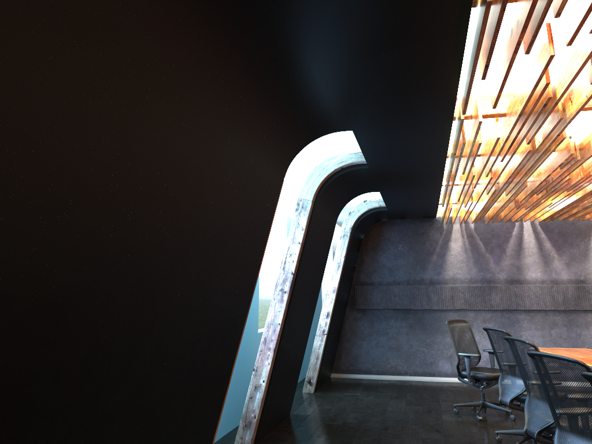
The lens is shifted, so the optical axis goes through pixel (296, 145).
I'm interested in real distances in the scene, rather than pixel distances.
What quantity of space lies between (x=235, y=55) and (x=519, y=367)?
13.0 ft

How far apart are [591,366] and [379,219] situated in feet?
16.6

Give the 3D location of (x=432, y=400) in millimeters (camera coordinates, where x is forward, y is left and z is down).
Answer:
(7881, -2125, 3954)

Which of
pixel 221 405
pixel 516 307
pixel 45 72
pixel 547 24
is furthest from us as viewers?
pixel 516 307

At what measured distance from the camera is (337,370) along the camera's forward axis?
9999mm

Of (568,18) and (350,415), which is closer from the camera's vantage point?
(568,18)

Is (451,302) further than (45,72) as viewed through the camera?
Yes

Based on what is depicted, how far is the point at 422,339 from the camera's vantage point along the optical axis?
9.79 m

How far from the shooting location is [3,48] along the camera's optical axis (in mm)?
1619

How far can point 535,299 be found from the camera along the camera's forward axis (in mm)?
9496

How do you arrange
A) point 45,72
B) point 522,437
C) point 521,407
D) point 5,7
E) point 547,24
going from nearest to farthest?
point 5,7, point 45,72, point 547,24, point 521,407, point 522,437

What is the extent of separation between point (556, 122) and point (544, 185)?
2.67 meters

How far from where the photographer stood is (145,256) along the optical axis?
266 centimetres

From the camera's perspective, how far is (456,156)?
5.44 m

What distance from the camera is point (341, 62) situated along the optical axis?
3.27 meters

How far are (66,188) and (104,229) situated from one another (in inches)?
13.9

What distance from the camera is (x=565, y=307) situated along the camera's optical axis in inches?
368

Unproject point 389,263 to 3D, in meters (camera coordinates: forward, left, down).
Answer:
(10.31, -1.91, 2.40)

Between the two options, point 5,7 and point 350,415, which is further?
point 350,415

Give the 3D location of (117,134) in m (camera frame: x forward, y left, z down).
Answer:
(2.25, 0.79, -0.05)

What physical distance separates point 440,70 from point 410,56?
31 centimetres

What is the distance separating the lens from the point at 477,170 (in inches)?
239

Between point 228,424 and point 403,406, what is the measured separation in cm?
282
